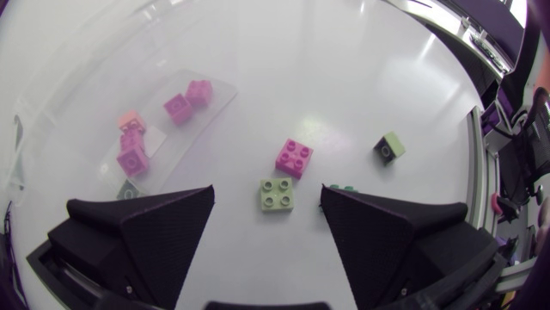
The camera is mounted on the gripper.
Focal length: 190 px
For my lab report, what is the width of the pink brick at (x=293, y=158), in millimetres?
31

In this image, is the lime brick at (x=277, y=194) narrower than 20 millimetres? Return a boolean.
False

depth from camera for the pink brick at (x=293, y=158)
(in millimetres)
205

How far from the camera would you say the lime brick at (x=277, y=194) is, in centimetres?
18.7

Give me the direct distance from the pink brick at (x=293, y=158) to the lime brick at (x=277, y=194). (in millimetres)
42

